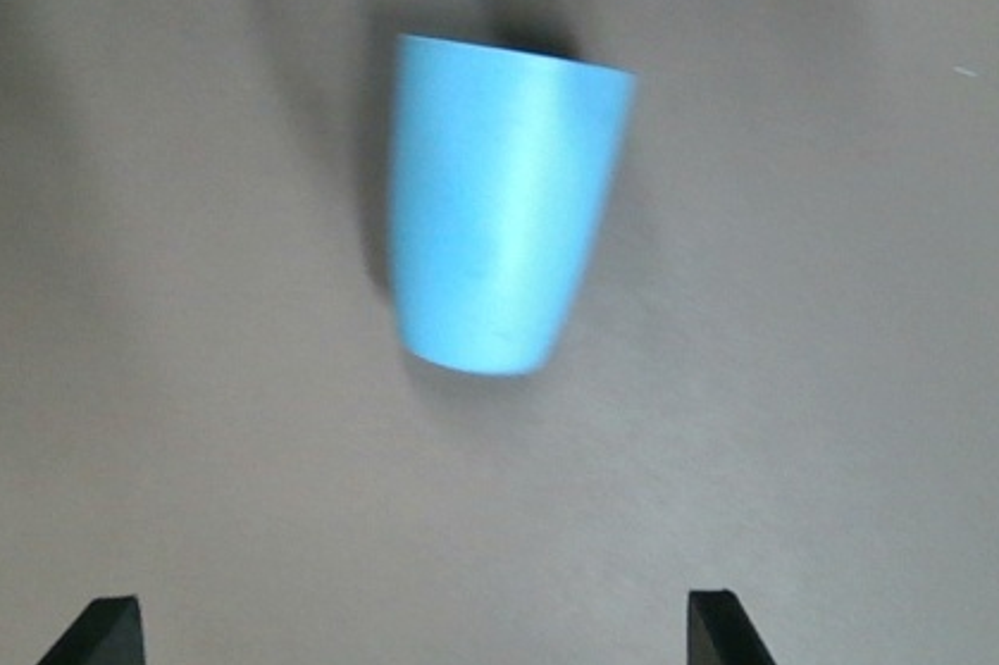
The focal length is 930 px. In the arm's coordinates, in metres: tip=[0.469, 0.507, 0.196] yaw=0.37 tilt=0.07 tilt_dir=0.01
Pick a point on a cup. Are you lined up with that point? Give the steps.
Cup: pixel (504, 201)
Going straight down, the gripper lands at: (414, 357)
Offset right in the image: about 0.030 m
Offset up in the image: about 0.063 m
Image right, in the arm's axes = (cos(yaw), sin(yaw)) = (cos(0.37), sin(0.37)) = (0.932, 0.362)
Image up, in the arm's axes = (-sin(yaw), cos(yaw)) = (-0.362, 0.932)
Move = offset right * image right + offset up * image up = 0.030 * (0.932, 0.362) + 0.063 * (-0.362, 0.932) = (0.005, 0.070) m
Target = tip + move = (0.469, 0.507) + (0.005, 0.070) = (0.474, 0.577) m
Length of the move = sqrt(0.005^2 + 0.070^2) = 0.070 m
Lined up (within 0.02 m)? 0.070 >= 0.02, so no
